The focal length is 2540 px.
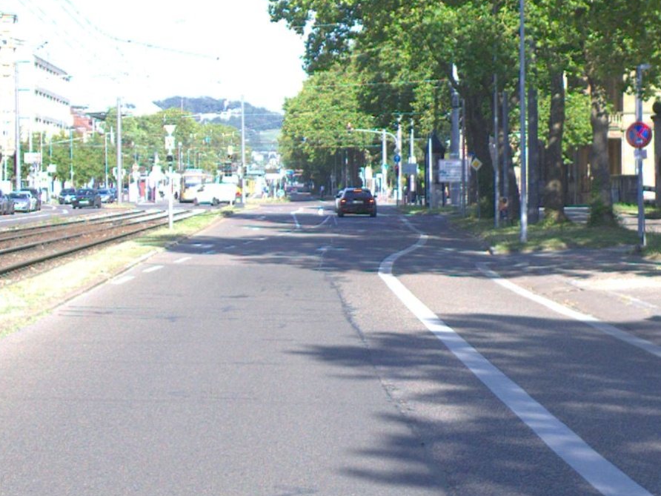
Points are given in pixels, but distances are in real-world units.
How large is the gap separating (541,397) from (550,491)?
588 centimetres

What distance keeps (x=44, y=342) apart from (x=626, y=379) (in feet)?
19.5

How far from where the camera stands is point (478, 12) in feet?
228

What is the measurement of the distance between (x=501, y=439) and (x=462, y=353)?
8.07 m

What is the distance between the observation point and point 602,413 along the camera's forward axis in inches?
698

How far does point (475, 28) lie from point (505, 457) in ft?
180

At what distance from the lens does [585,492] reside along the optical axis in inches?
506

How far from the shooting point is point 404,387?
1950 cm

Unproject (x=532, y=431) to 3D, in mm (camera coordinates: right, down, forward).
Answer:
(1288, 1156, 16202)

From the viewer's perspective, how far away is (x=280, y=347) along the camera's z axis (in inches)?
940

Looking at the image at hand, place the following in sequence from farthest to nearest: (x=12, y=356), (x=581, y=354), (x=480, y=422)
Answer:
(x=581, y=354)
(x=12, y=356)
(x=480, y=422)

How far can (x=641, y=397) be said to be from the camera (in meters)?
19.2

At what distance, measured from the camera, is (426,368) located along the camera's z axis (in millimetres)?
21565

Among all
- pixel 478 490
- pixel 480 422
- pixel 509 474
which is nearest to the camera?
pixel 478 490

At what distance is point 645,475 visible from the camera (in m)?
13.8

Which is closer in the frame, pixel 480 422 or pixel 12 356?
pixel 480 422

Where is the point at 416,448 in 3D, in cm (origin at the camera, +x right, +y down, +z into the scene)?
(51, 117, 1504)

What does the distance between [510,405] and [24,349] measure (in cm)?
606

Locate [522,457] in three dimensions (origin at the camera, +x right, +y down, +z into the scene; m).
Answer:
(1.11, 1.20, 14.68)

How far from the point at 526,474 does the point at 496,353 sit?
10026 mm

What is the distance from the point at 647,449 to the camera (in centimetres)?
1531

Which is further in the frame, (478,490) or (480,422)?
(480,422)
